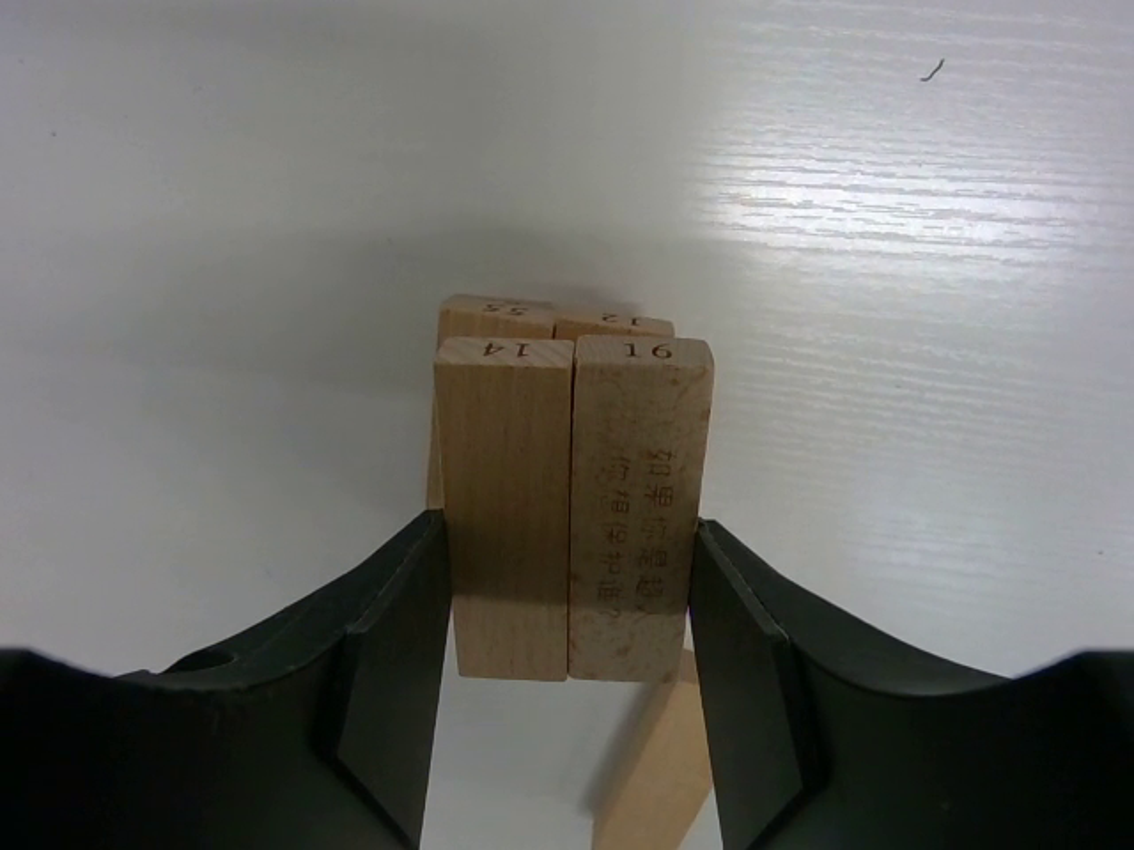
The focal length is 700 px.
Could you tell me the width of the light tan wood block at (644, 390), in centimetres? roughly 2.4 centimetres
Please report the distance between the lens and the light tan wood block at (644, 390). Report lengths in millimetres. roughly 121 millimetres
